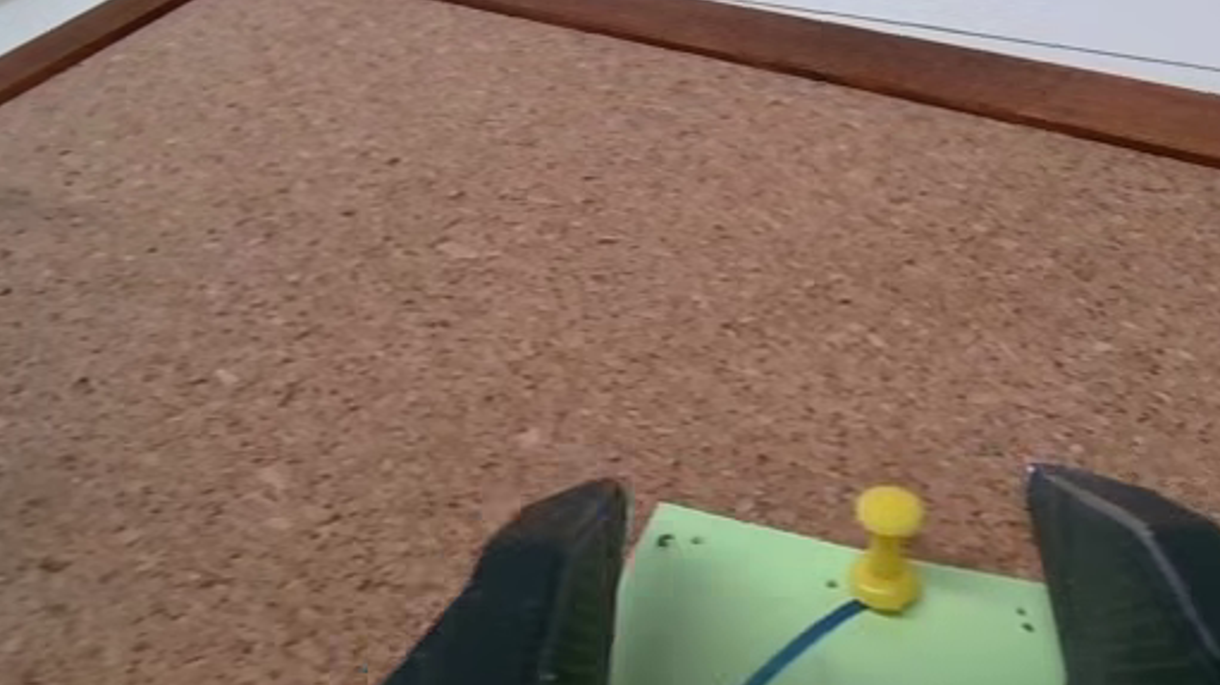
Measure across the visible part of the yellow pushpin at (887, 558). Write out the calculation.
True span ≈ 1.4 cm
Opposite edges: (885, 612), (890, 485)
Span in pixels = √((890 − 885)² + (612 − 485)²) = 127 px
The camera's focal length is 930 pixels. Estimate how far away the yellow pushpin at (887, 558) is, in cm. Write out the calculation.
Distance from the camera = focal length × true span ÷ span in pixels = 930 × 1.4 ÷ 127 = 10.3 cm
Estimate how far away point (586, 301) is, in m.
0.15
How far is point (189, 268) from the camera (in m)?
0.16
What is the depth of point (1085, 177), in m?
0.15
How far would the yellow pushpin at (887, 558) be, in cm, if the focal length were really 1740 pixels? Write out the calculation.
Distance from the camera = focal length × true span ÷ span in pixels = 1740 × 1.4 ÷ 127 = 19.2 cm
